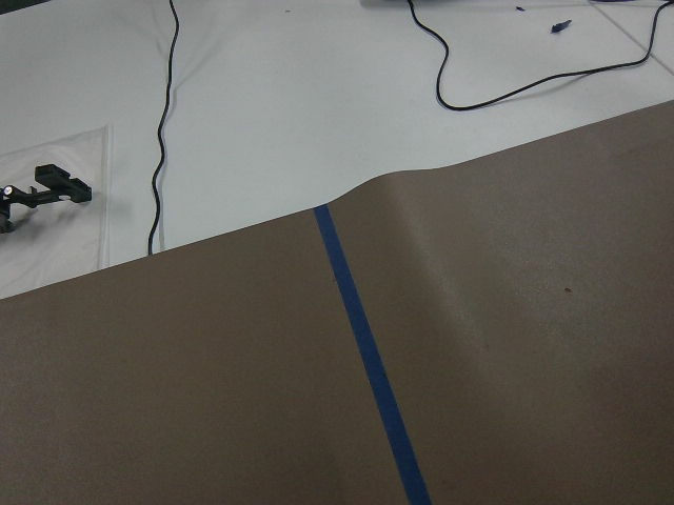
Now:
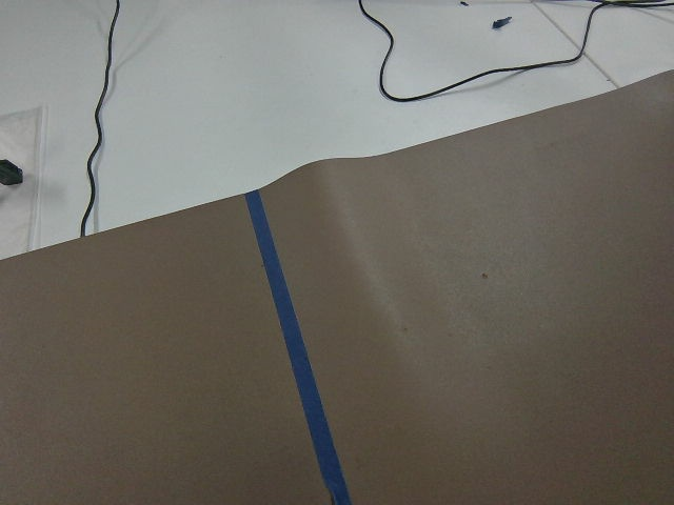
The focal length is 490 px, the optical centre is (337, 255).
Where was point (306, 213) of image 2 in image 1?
[377, 226]
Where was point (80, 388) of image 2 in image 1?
[161, 403]
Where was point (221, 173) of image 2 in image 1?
[281, 186]
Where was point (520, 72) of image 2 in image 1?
[583, 76]
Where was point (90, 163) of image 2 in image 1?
[154, 180]
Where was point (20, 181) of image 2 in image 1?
[89, 198]
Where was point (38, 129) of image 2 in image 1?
[105, 148]
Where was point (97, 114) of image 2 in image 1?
[159, 131]
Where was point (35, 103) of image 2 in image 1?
[101, 123]
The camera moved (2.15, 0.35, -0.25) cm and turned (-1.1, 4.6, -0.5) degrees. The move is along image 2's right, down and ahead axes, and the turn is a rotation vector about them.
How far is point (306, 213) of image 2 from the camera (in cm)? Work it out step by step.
Match in image 1: (377, 226)
Lens distortion: small
Corrected for the turn = (377, 226) rotated by (1.1, -4.6, 0.5) degrees = (338, 217)
Disparity in x = 338 − 306 = 32 px
Pixels from centre = 338 − 337 = 1 px
Depth = (focal length × move right − pixels from centre × move ahead) ÷ disparity = (490 × 2.15 − 1 × (-0.25)) ÷ 32 = (1053.5 − (-0.25)) ÷ 32 = 1053.75 ÷ 32 = 32.9 cm
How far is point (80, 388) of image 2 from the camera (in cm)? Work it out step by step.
Match in image 1: (161, 403)
Lens distortion: small
Corrected for the turn = (161, 403) rotated by (1.1, -4.6, 0.5) degrees = (115, 396)
Disparity in x = 115 − 80 = 35 px
Pixels from centre = 115 − 337 = -222 px
Depth = (focal length × move right − pixels from centre × move ahead) ÷ disparity = (490 × 2.15 − (-222) × (-0.25)) ÷ 35 = (1053.5 − 55.5) ÷ 35 = 998 ÷ 35 = 28.5 cm
